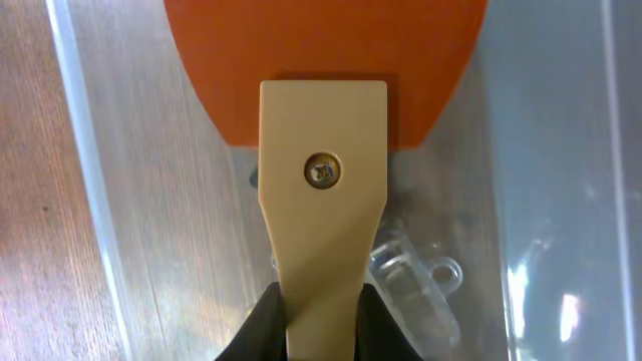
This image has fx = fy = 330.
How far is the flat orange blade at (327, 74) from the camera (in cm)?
8.0
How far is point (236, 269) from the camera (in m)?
0.217
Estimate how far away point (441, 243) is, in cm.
20.4
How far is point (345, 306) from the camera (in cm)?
8.3
